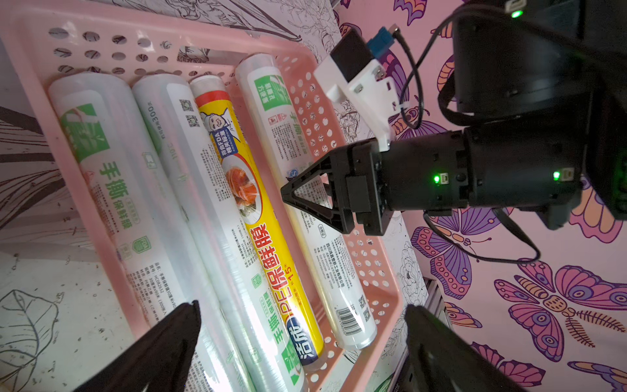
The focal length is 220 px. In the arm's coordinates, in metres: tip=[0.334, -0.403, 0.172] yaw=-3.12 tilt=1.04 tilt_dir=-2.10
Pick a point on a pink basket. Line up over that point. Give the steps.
Pink basket: at (64, 37)
Where the gripper would land: (209, 300)
Gap right in the image ≈ -0.116 m
Gap up in the image ≈ 0.142 m
Image right, in the arm's axes = (cos(yaw), sin(yaw)) = (cos(-3.12), sin(-3.12)) = (-1.000, -0.022)
Image up, in the arm's axes = (-sin(yaw), cos(yaw)) = (0.022, -1.000)
Move = gap right × image right + gap up × image up = -0.116 × (-1.000, -0.022) + 0.142 × (0.022, -1.000) = (0.119, -0.139) m
Goal = tip + move = (0.334, -0.403) + (0.119, -0.139) = (0.453, -0.542) m
Distance to move = √(0.119² + (-0.139)²) = 0.183 m
Already lined up (within 0.02 m)? 0.183 ≥ 0.02, so no
